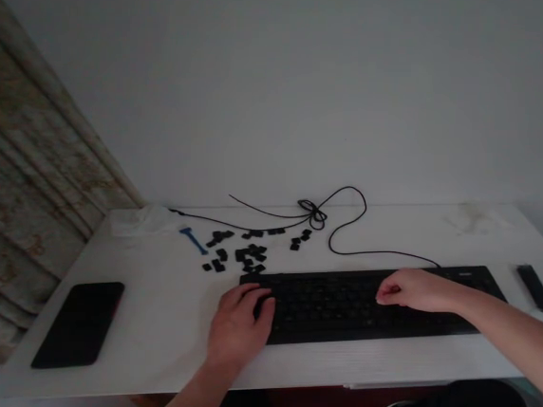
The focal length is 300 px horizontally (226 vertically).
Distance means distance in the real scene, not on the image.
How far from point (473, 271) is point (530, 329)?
0.222m

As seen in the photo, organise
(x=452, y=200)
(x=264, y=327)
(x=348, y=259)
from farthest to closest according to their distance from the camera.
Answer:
(x=452, y=200), (x=348, y=259), (x=264, y=327)

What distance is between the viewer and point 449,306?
11.31 inches

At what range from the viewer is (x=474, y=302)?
0.912 feet

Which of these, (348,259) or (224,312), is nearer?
(224,312)

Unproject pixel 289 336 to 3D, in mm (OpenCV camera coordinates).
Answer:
(24, 244, 373)

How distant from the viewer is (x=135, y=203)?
2.103ft

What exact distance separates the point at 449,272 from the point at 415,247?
0.088 m

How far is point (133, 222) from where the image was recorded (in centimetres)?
61.1

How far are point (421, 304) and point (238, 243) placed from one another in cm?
35.1

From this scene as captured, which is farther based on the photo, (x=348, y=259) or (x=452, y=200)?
(x=452, y=200)

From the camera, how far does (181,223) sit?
61.3 cm

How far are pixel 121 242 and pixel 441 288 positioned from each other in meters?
0.536

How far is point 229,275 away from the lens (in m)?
0.498

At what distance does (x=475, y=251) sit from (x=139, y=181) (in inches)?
26.49

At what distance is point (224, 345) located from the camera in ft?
1.094

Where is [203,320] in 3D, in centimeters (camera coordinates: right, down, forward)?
(-10.3, 23.6, 42.8)

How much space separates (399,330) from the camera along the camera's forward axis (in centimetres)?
36.3

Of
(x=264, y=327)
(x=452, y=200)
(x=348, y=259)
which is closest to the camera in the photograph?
(x=264, y=327)

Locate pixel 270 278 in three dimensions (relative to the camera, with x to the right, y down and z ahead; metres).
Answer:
(-0.002, 0.162, 0.465)

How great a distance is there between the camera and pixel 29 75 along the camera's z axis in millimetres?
452

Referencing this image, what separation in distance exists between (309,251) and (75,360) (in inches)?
15.65
